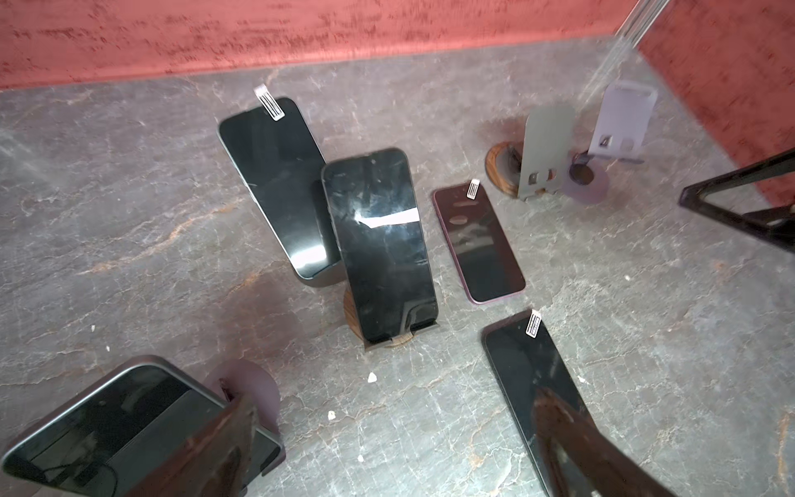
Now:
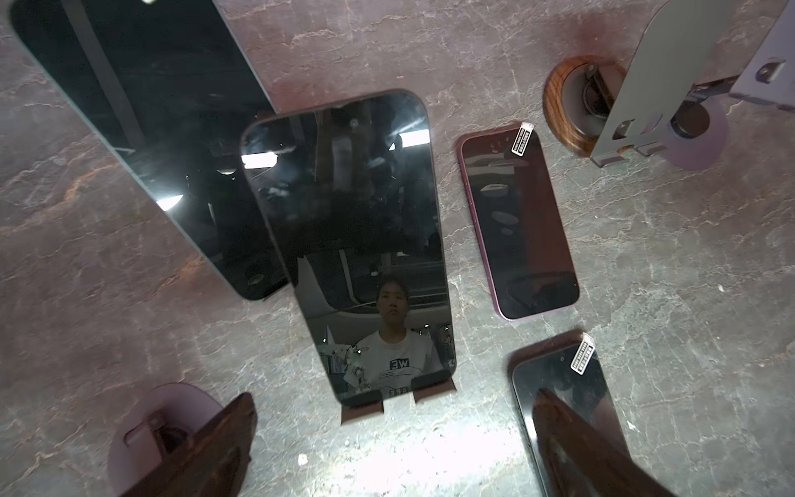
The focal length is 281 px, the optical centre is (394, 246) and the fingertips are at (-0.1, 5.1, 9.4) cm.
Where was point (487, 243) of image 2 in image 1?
[457, 254]
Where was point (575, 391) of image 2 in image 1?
[531, 349]
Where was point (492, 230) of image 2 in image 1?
[459, 244]
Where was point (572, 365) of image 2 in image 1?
[527, 331]
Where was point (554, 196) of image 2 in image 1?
[499, 223]
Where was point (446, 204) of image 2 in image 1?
[428, 231]
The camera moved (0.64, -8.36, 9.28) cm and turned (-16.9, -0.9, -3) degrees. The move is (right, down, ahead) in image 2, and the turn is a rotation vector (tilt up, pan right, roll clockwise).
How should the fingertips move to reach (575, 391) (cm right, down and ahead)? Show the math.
Same point in image 1: (531, 349)
Lens distortion: small
Without the rotation = (531, 349) rotated by (16.9, 0.9, 3) degrees = (524, 269)
Parallax in y = 269 - 391 = -122 px
Pixels from centre = 269 - 246 = 23 px
Depth = (focal length * move down - pixels from centre * move ahead) / parallax = (281 * (-8.36) - 23 * 9.28) / (-122) = (-2349.16 - 213.44) / (-122) = -2562.6 / (-122) = 21.0 cm
Right of the camera: about 13.6 cm
Down from the camera: about 10.2 cm
Offset = (right, down, depth) - fingertips = (13.6, 10.2, 21.0) - (-0.1, 5.1, 9.4) = (13.7, 5.1, 11.6) cm
Would the fingertips close on that exact spot? no
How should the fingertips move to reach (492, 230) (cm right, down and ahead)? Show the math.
Same point in image 1: (459, 244)
Lens distortion: small
Without the rotation = (459, 244) rotated by (16.9, 0.9, 3) degrees = (469, 162)
Parallax in y = 162 - 230 = -68 px
Pixels from centre = 162 - 246 = -84 px
Depth = (focal length * move down - pixels from centre * move ahead) / parallax = (281 * (-8.36) - (-84) * 9.28) / (-68) = (-2349.16 - (-779.52)) / (-68) = -1569.64 / (-68) = 23.1 cm
Right of the camera = (x - centre x) * depth / focal length = (492 - 394) * 23.1 / 281 = 8.1 cm
Down from the camera = (y - centre y) * depth / focal length = (230 - 246) * 23.1 / 281 = -1.3 cm
Offset = (right, down, depth) - fingertips = (8.1, -1.3, 23.1) - (-0.1, 5.1, 9.4) = (8.2, -6.4, 13.7) cm
Would the fingertips close on that exact spot? no
